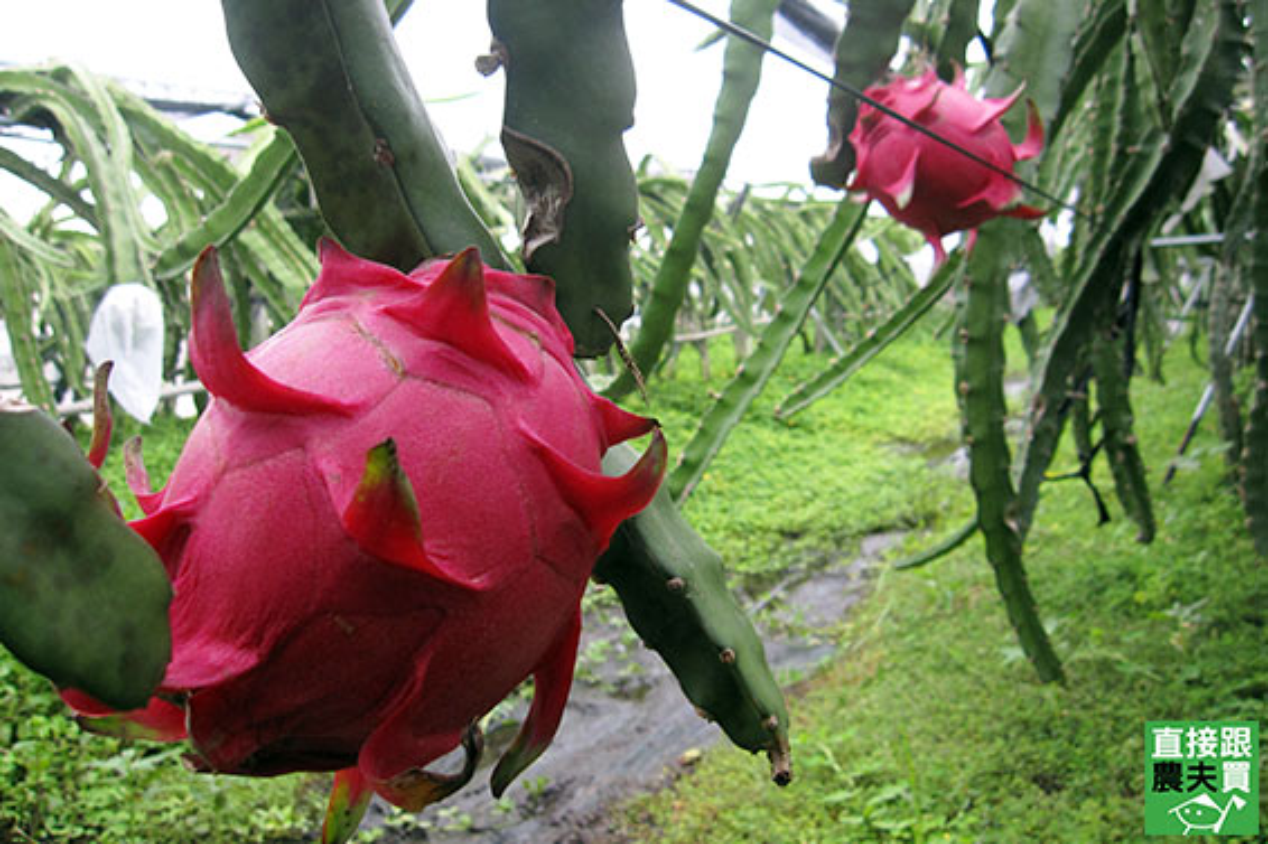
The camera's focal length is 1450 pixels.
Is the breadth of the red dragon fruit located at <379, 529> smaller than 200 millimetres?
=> Yes.
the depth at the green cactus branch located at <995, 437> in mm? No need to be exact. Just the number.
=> 817
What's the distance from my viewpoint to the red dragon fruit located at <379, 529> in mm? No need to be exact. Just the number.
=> 301
